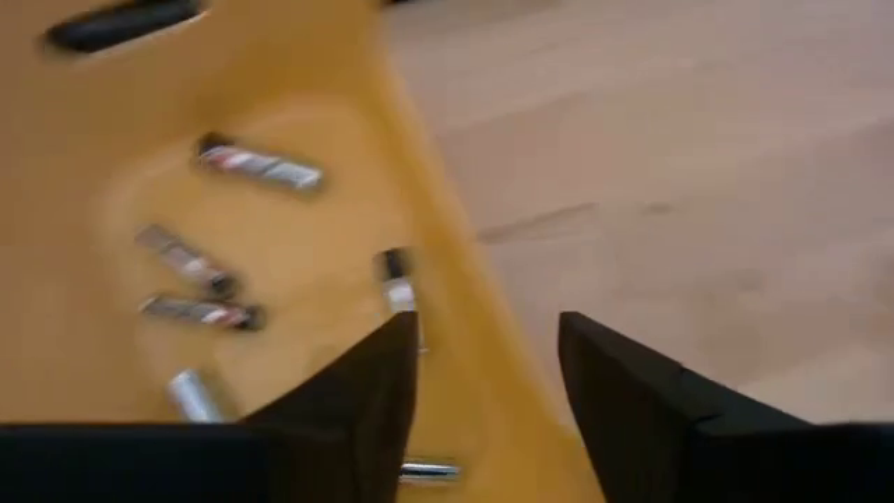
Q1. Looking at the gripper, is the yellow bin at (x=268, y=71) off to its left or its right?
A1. left

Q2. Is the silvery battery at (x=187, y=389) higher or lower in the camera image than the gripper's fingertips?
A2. lower

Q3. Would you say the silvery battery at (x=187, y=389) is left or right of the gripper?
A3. left

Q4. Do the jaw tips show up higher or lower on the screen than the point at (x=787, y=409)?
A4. higher

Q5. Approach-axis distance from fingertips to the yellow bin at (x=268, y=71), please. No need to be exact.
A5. approximately 8 cm

